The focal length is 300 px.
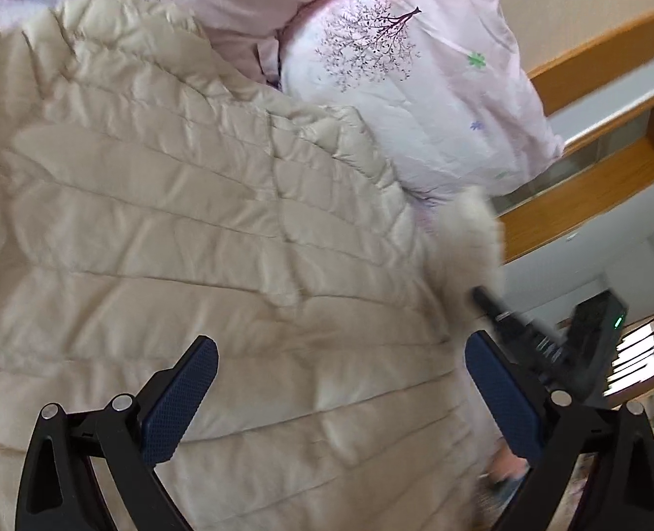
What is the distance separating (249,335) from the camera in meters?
0.162

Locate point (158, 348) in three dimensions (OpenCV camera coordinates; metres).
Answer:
(-0.079, 0.039, 0.123)

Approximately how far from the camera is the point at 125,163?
0.464 ft

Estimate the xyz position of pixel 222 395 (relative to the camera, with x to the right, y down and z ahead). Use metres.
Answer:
(-0.052, 0.065, 0.135)

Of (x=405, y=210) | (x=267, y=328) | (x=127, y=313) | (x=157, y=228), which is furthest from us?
(x=405, y=210)

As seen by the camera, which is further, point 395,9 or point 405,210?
point 405,210

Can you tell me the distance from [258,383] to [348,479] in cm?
8.7

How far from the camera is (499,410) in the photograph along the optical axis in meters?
0.076

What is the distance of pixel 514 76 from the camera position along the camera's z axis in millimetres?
272

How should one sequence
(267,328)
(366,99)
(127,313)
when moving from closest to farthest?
(127,313), (267,328), (366,99)

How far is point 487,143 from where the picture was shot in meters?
0.375

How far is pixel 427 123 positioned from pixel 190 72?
0.297m

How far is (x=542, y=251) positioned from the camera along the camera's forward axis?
1.505 m

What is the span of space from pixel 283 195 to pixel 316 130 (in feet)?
0.344

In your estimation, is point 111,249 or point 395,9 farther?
point 395,9

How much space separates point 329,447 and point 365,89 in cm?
35.8

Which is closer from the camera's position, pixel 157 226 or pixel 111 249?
pixel 111 249

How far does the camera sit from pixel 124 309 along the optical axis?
11.8cm

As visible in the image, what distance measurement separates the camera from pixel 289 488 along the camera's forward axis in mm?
132

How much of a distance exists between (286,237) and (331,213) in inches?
2.81

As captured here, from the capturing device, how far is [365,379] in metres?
0.210

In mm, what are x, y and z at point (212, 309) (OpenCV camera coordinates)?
(-61, 24, 153)

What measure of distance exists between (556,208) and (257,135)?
1.763m
